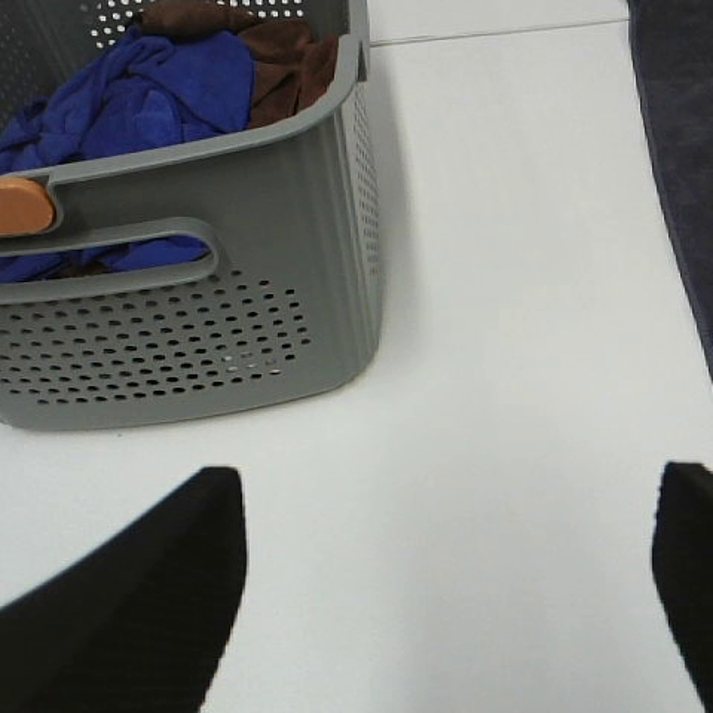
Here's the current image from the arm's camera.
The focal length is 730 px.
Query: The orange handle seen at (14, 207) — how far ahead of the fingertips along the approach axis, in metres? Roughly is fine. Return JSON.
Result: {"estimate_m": 0.18}
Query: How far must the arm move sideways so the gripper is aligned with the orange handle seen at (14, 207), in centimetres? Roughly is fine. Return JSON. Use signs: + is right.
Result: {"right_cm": -16}
